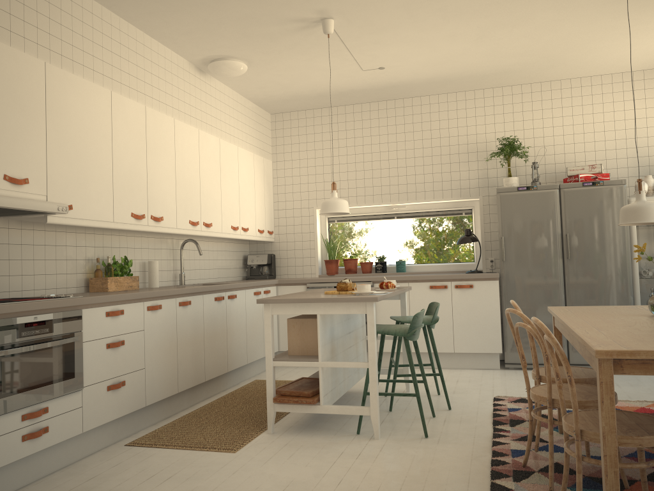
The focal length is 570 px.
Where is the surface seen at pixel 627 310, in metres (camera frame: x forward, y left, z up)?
(3.12, -1.66, -0.38)

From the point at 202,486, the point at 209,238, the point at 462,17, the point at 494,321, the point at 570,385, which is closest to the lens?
the point at 570,385

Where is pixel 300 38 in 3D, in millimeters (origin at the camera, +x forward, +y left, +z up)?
(4571, 214, 1634)

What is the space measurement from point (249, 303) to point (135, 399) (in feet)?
6.13

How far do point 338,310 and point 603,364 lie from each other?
184 cm

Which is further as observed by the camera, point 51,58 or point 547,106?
point 547,106

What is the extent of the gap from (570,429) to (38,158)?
10.1ft

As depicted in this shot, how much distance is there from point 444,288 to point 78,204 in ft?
11.4

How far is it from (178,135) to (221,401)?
2218 mm

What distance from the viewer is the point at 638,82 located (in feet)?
18.6

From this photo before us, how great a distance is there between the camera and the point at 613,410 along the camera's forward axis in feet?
6.19

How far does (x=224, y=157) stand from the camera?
5.55 metres

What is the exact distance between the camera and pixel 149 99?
4375mm

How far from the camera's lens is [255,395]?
15.5 ft

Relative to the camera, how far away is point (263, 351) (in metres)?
5.68

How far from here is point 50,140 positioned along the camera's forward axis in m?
3.36

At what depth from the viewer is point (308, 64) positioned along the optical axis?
5174 millimetres

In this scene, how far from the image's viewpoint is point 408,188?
20.6 feet

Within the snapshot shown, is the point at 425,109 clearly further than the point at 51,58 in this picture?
Yes

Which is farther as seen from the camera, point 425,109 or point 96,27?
point 425,109

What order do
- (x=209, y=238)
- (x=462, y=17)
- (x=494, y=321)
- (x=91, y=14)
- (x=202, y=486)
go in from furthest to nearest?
(x=209, y=238) → (x=494, y=321) → (x=462, y=17) → (x=91, y=14) → (x=202, y=486)

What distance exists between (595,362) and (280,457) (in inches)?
73.3

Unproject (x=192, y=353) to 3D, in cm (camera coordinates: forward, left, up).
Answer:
(437, 104, -86)
